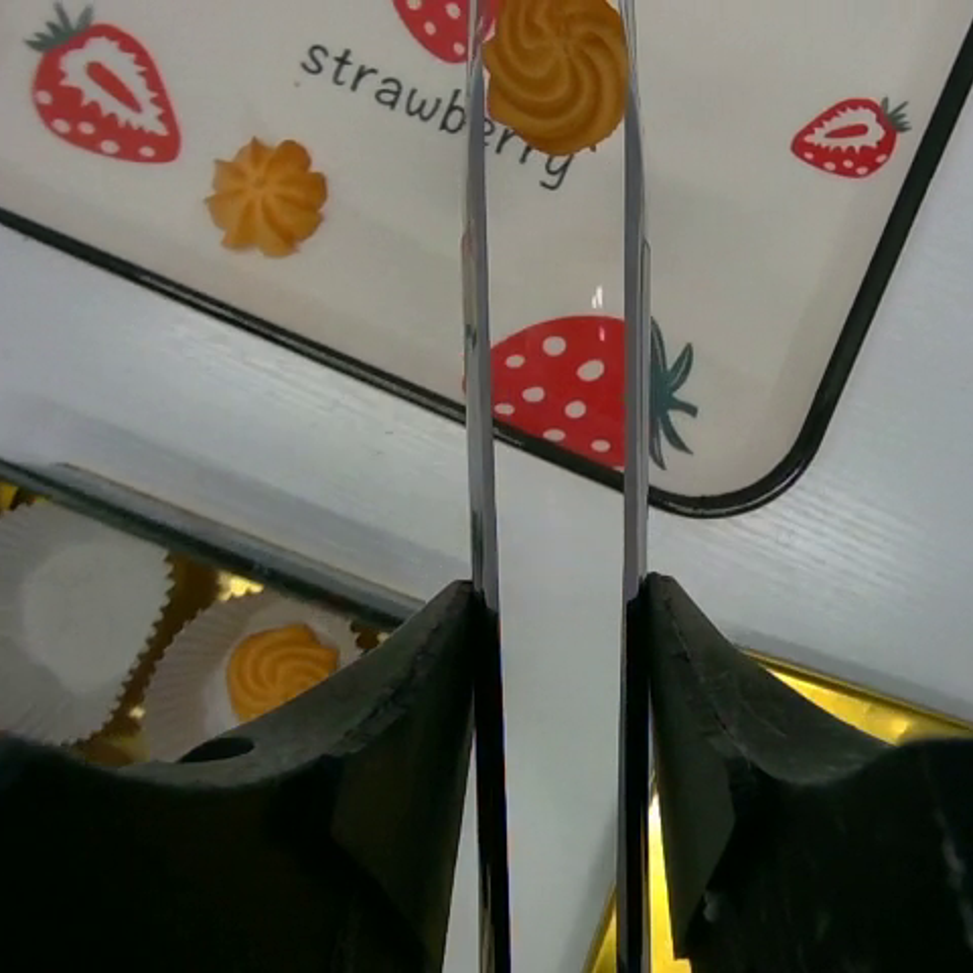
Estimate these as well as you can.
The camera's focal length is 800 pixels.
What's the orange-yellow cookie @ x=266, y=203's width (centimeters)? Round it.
4 centimeters
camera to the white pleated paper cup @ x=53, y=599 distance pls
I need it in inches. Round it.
11 inches
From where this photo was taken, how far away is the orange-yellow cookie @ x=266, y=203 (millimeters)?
296 millimeters
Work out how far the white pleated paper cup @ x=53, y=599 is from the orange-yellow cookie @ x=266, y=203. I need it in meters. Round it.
0.16 meters
